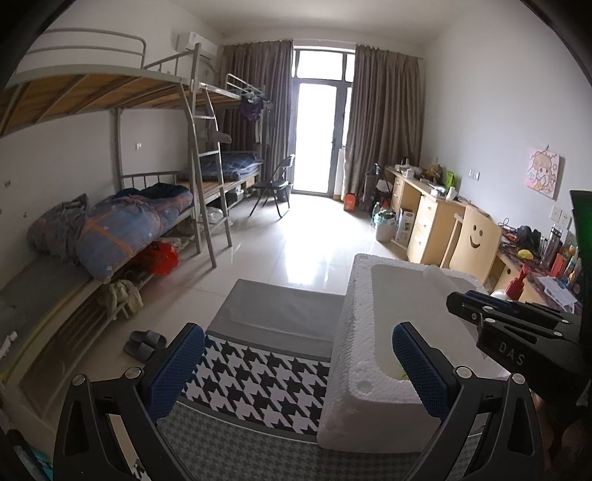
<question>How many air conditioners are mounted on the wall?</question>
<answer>One</answer>
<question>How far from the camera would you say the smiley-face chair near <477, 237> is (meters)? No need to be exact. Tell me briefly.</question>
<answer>That's 0.91m.</answer>
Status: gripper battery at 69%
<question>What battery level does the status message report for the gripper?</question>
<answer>The gripper battery is at 69%.</answer>
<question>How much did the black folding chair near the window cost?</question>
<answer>Can't tell from the photo</answer>
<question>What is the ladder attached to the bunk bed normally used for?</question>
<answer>Climbing to the top bunk</answer>
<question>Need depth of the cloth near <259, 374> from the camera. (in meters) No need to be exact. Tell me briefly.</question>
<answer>Depth: 0.28m.</answer>
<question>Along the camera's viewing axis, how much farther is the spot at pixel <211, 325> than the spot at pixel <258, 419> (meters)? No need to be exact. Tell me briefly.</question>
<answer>Estimated 0.13m.</answer>
